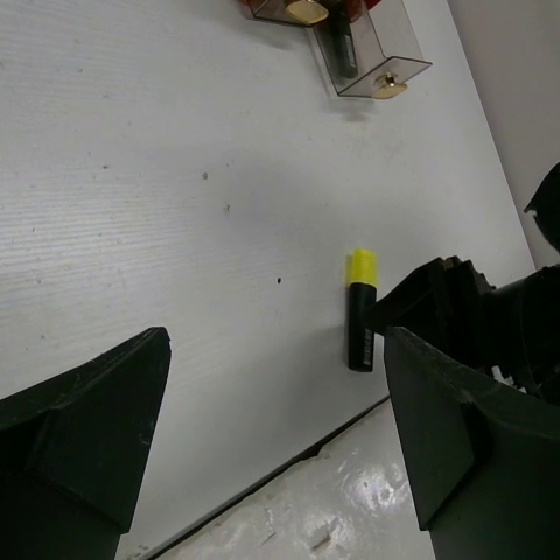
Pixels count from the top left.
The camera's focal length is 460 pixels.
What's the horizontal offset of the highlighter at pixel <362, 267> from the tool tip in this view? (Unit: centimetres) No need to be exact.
Right 7 centimetres
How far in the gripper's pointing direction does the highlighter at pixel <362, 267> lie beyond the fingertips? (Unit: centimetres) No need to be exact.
Approximately 18 centimetres
